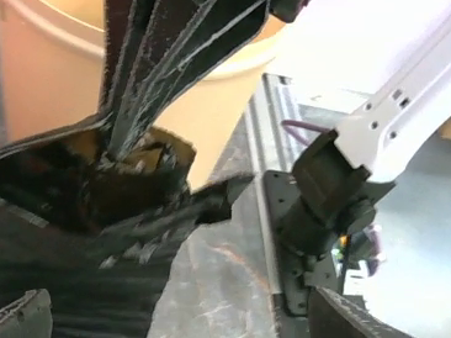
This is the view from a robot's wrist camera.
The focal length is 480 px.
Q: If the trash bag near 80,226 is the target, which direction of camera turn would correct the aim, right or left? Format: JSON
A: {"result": "left"}
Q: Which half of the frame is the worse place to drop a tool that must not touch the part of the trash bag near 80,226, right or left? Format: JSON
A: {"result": "left"}
